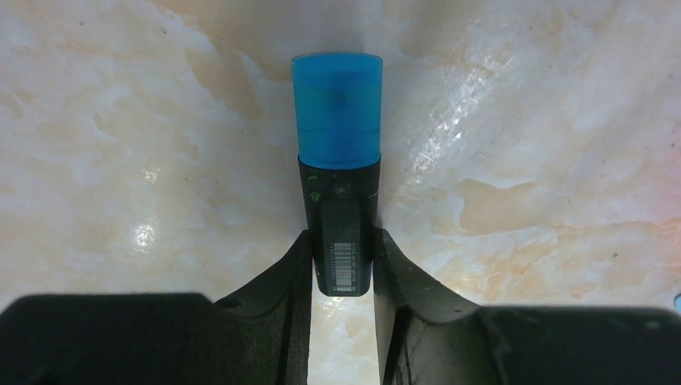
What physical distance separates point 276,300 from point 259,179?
0.218 feet

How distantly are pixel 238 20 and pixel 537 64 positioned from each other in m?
0.094

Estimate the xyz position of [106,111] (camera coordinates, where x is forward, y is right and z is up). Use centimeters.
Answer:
(11.8, -8.3, 2.8)

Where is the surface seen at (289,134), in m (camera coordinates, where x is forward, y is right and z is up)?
(0.124, -0.020, 0.021)

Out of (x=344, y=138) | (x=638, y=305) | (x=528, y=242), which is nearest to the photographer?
(x=344, y=138)

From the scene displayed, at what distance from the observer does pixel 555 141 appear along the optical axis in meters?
0.125

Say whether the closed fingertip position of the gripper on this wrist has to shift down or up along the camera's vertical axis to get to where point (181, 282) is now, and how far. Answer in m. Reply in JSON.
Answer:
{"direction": "down", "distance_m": 0.025}

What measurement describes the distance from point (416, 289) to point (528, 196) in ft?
0.270

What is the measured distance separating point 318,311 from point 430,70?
13.2 cm

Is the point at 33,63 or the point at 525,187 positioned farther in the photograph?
the point at 525,187

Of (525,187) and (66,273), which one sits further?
(66,273)

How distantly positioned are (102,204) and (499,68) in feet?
0.521

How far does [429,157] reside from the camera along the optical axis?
0.129 metres

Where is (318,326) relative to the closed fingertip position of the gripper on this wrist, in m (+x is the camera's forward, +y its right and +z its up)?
(0.042, -0.015, -0.055)

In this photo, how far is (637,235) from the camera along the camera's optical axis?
0.497 ft

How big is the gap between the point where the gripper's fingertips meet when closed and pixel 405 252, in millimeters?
29

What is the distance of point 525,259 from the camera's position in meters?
0.160

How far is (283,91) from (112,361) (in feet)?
0.316

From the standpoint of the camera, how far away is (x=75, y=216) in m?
0.145

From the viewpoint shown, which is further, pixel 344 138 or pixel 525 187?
pixel 525 187

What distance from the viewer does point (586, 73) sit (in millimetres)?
111

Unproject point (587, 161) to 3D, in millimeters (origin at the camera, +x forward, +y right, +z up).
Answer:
(130, 91, 12)

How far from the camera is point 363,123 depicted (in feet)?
0.337

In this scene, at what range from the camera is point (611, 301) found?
17.9 centimetres

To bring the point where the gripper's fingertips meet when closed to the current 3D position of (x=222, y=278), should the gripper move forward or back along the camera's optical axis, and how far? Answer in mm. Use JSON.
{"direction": "forward", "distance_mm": 19}

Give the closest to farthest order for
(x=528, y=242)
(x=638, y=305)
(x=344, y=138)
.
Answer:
(x=344, y=138), (x=528, y=242), (x=638, y=305)

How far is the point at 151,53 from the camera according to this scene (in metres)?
0.107
